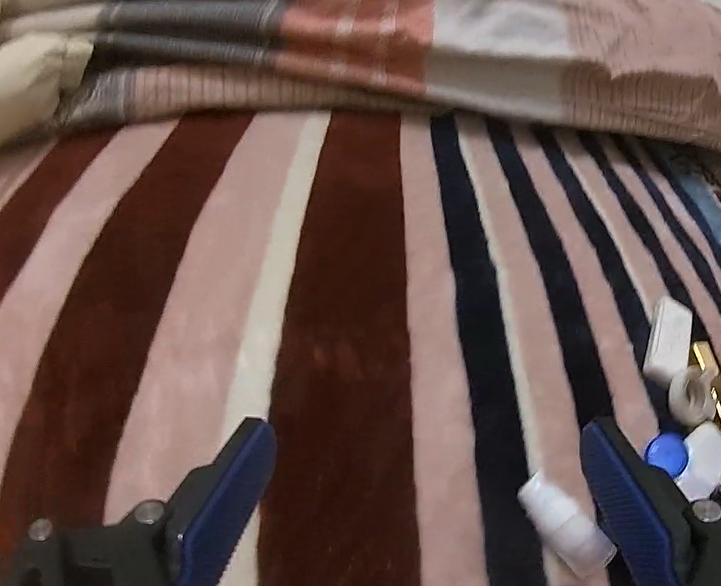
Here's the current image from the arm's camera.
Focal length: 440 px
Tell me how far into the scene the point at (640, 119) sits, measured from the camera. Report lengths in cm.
42.4cm.

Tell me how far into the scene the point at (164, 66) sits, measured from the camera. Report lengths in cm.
36.3cm.

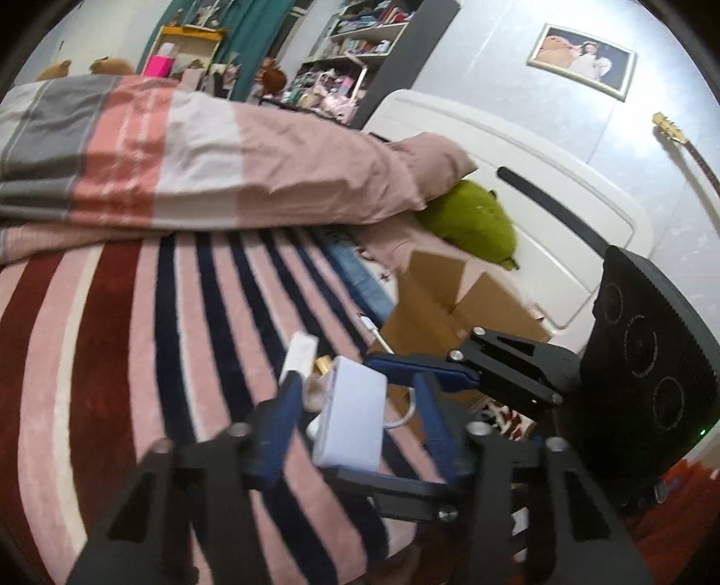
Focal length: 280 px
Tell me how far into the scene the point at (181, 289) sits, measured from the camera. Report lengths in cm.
33.2cm.

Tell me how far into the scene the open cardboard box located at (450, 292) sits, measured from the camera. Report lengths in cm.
40.5cm.

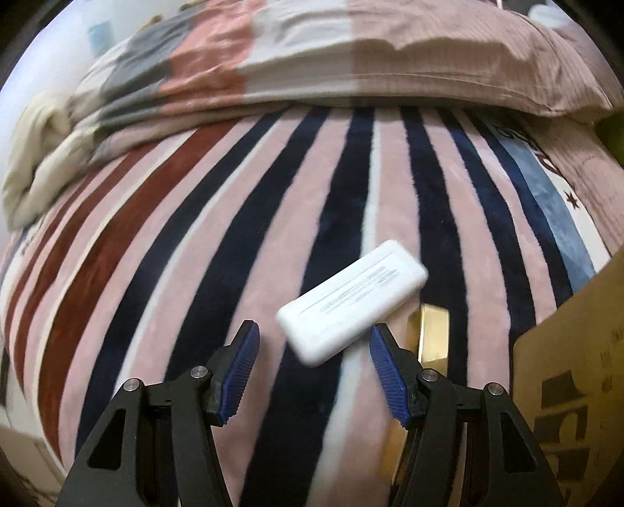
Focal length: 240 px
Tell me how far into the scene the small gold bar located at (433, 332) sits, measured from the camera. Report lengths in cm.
10.5cm.

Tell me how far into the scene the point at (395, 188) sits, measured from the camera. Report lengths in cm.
18.6cm.

